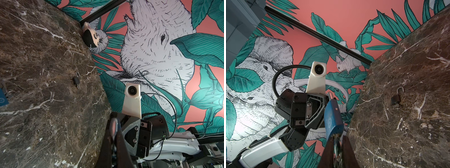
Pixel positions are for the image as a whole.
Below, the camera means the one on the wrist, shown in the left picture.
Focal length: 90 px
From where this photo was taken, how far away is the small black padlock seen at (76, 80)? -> It's 42.5 centimeters away.
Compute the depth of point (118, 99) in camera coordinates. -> Approximately 76.0 centimeters.
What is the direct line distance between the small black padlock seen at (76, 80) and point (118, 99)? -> Around 41.6 centimeters, point to point.
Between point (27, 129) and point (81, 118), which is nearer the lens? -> Point (27, 129) is the nearer one.
